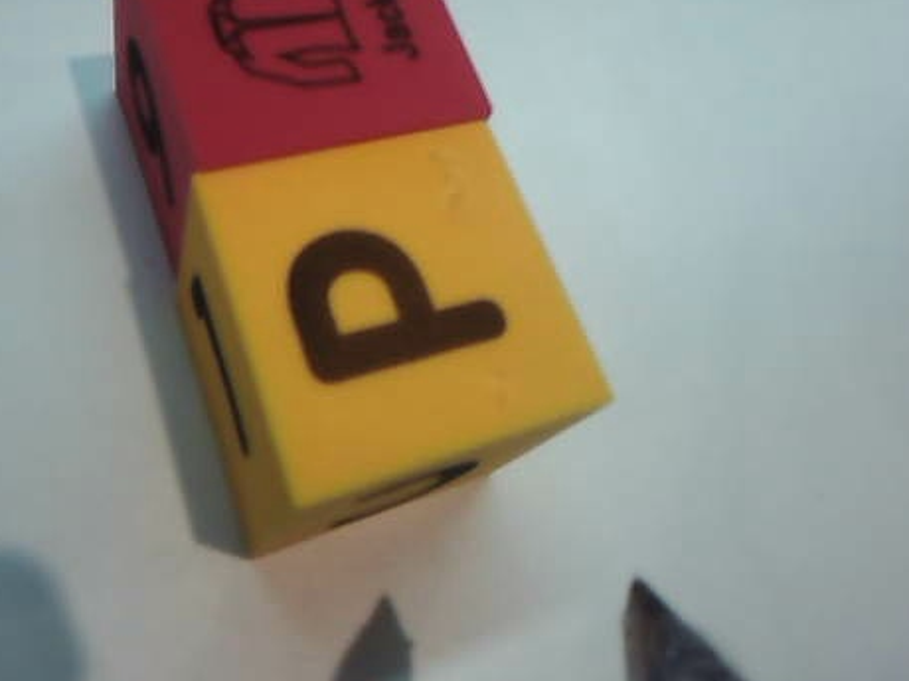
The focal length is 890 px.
- Tell me whether the jaws would still fall short of the yellow block at (390, 346) once pushed 0.03m along their axis. (Y/N)
- Y.
- How far do I need to slide sideways to line up with the yellow block at (390, 346) (m)?
- Right: 0.010m.
- In the tool frame, what's the up-or-down component of the offset to the yellow block at (390, 346) from the tool axis (m)?
- Up: 0.006m.
